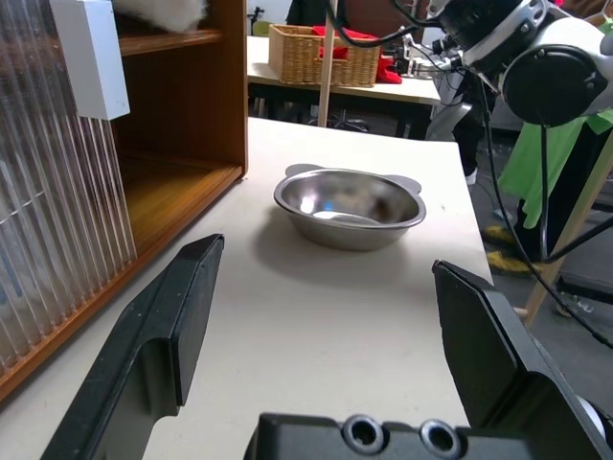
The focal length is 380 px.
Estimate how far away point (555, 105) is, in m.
0.264
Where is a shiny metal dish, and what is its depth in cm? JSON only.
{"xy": [350, 205], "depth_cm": 40.8}
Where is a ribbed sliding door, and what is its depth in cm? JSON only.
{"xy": [48, 220], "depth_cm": 19.7}
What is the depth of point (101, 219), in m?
0.231
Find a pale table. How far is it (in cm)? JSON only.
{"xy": [326, 327], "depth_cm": 26.7}
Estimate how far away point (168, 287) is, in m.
0.078
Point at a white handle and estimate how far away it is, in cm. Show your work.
Location: (91, 53)
Edges: (66, 63), (118, 50)
Size in the image = √((118 - 66)² + (63 - 50)²) = 54 px
Actual size ≈ 2.6 cm
Distance = focal length × actual size / size in the image = 380 × 2.6 / 54 = 18.3 cm
